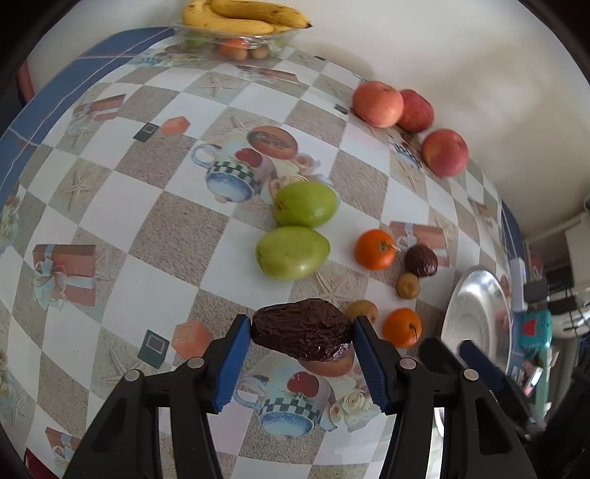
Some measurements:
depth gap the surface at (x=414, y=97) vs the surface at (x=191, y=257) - 8.8 centimeters
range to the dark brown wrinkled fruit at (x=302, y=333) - 10.7 centimeters
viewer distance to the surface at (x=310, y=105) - 22.8 centimeters
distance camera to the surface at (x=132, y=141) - 15.2 centimeters
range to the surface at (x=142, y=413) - 4.6 centimeters
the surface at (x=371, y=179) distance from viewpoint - 22.2 centimeters
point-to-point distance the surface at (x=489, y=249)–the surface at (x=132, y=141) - 50.2 centimeters
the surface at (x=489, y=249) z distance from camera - 27.7 centimeters
